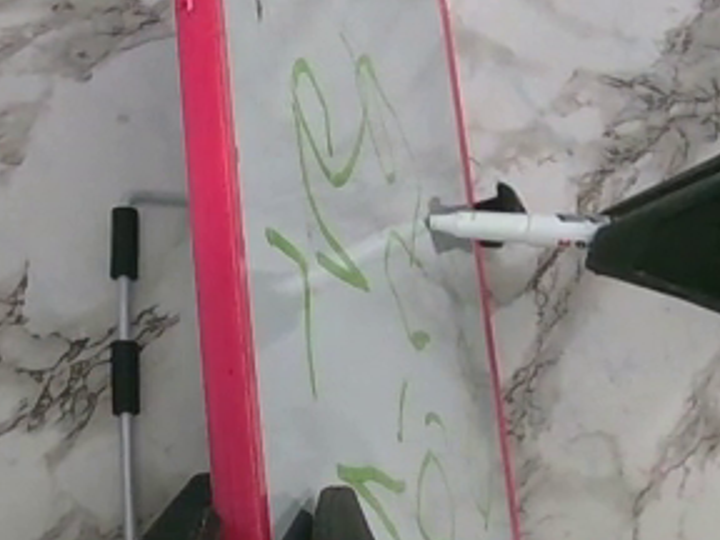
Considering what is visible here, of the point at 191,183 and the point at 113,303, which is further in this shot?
the point at 113,303

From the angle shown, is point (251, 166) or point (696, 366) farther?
point (696, 366)

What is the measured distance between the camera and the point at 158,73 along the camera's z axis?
15.69 inches

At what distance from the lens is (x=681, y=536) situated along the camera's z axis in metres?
0.434

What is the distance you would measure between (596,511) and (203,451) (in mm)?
176

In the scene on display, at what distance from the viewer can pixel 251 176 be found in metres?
0.143

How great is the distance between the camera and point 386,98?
265mm

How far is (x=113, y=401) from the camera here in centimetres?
34.5

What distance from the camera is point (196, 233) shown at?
0.432ft

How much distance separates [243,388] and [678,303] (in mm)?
392

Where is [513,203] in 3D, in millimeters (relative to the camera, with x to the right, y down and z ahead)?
(63, -26, 414)

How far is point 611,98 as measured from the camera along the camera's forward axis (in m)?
0.502

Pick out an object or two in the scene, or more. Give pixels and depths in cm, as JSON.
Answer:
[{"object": "thin metal rod", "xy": [121, 378], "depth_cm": 34.8}]

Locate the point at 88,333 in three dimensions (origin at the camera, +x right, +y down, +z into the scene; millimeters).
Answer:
(-99, 23, 351)

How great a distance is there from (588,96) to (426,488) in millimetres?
313

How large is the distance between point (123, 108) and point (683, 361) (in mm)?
278

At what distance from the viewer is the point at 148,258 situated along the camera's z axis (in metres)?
0.370

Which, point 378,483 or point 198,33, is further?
point 378,483
